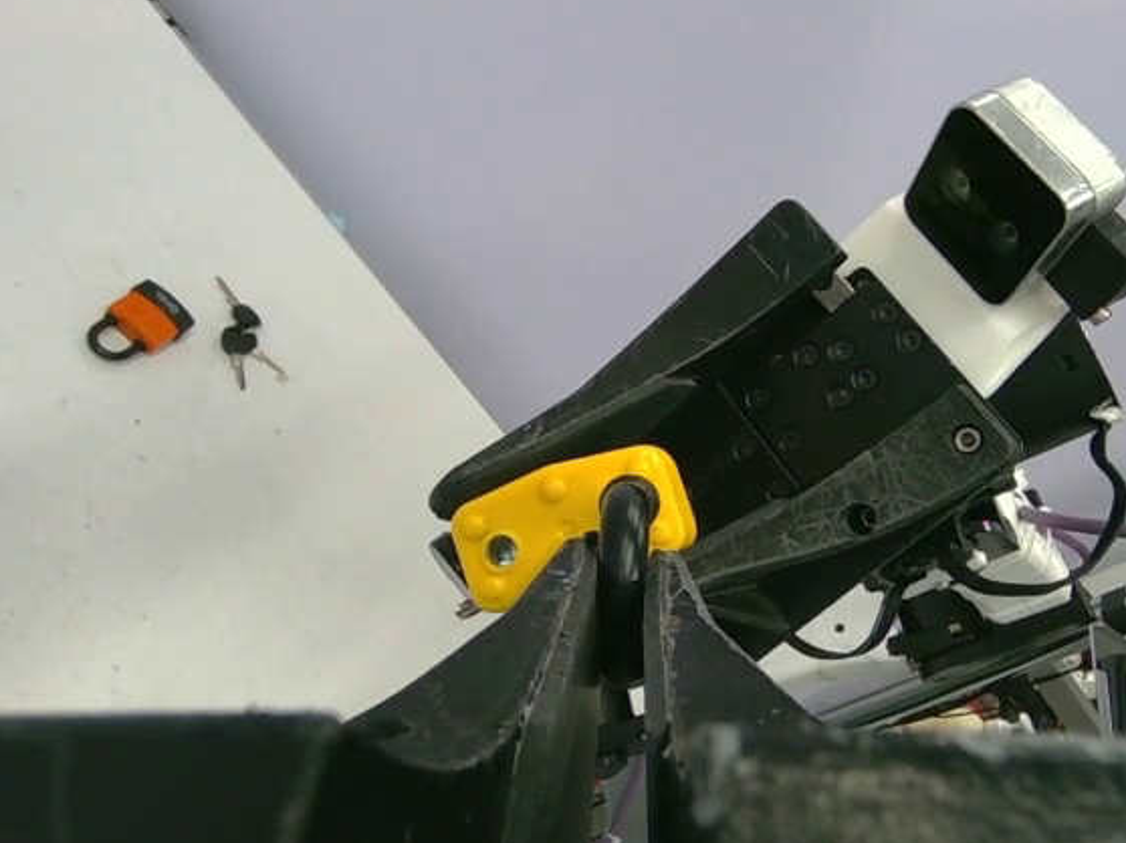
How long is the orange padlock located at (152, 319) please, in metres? It's about 0.066 metres long.
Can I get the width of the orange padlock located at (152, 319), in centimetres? About 4.5 centimetres across.
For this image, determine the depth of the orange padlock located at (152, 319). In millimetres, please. I'd estimate 641 millimetres.
